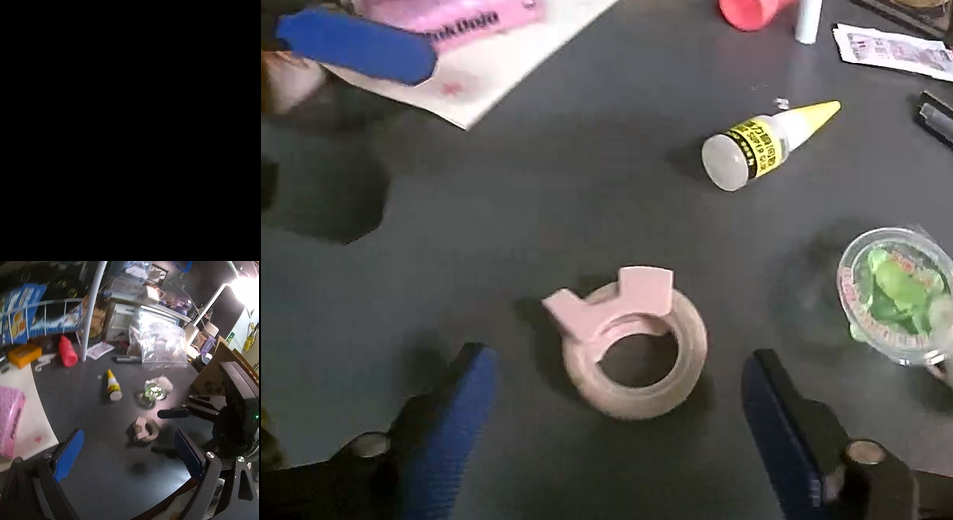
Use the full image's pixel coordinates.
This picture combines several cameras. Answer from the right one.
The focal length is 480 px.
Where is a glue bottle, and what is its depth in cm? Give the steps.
Location: (762, 146)
Opposite edges: (761, 115), (785, 161)
Apparent size = √((785 − 761)² + (161 − 115)²) = 52 px
Physical size ≈ 2.0 cm
Distance from the camera = focal length × physical size ÷ apparent size = 480 × 2.0 ÷ 52 = 18.5 cm
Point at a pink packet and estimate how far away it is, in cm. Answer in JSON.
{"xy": [452, 3], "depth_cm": 24.9}
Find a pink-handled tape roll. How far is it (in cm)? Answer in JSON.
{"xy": [634, 344], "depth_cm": 15.0}
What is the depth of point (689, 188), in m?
0.188
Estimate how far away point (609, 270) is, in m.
0.168
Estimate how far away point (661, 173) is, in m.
0.194
